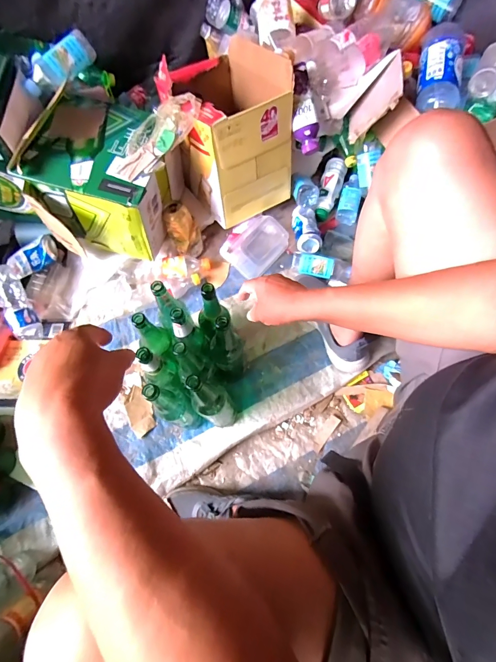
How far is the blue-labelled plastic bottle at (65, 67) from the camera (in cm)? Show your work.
Edges: (26, 88), (89, 42)
Physical size ≈ 16.8 cm
Apparent size = sqrt((89 - 26)^2 + (88 - 42)^2) = 78 px
Focal length ≈ 340 px
Depth = focal length * physical size / apparent size = 340 * 16.8 / 78 = 73.2 cm
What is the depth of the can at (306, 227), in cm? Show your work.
Edges: (300, 205), (311, 254)
Physical size ≈ 13.3 cm
Apparent size = sqrt((311 - 300)^2 + (254 - 205)^2) = 50 px
Depth = focal length * physical size / apparent size = 340 * 13.3 / 50 = 90.4 cm
